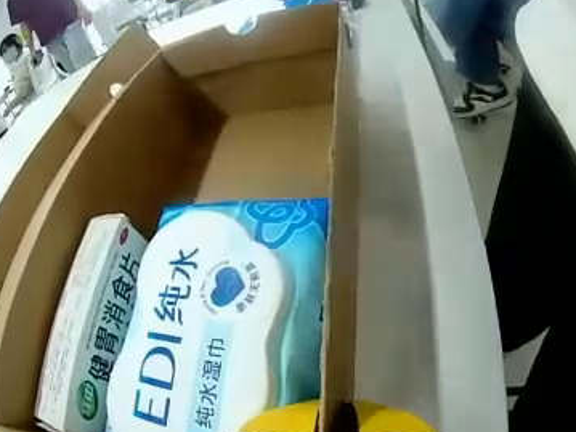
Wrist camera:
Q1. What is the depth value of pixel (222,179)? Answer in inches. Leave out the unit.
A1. 10.1

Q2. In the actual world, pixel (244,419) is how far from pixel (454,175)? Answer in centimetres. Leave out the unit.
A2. 19.0

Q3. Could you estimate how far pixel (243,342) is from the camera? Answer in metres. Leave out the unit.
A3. 0.113

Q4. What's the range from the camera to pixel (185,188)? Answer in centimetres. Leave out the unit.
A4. 26.1

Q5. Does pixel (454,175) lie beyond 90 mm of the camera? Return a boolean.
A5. true

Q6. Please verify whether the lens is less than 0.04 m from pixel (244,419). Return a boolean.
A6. false

